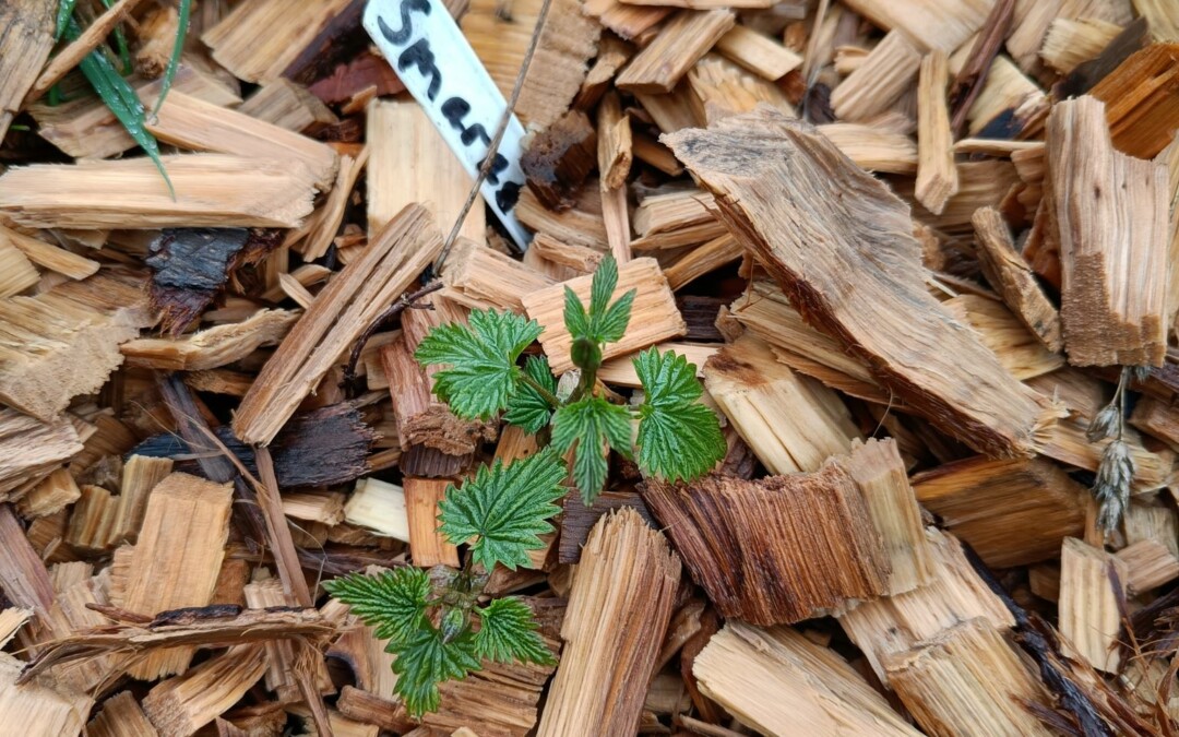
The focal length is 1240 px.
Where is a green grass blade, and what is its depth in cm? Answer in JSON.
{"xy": [120, 103], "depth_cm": 30.7}
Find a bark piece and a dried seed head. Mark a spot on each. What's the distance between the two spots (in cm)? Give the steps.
Bark piece: at (866, 254), depth ≈ 28.0 cm
Dried seed head: at (1114, 485), depth ≈ 28.4 cm
Gap in the image plane ≈ 7.8 cm
Depth gap = 28.4 − 28.0 = 0.4 cm
Distance = √(gap in the image plane² + depth gap²) = √(7.8² + 0.4²) = 7.8 cm
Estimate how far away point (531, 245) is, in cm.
31.8
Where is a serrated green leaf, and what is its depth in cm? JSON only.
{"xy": [675, 420], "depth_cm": 25.8}
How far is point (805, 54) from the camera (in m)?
0.334
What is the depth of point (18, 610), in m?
0.279
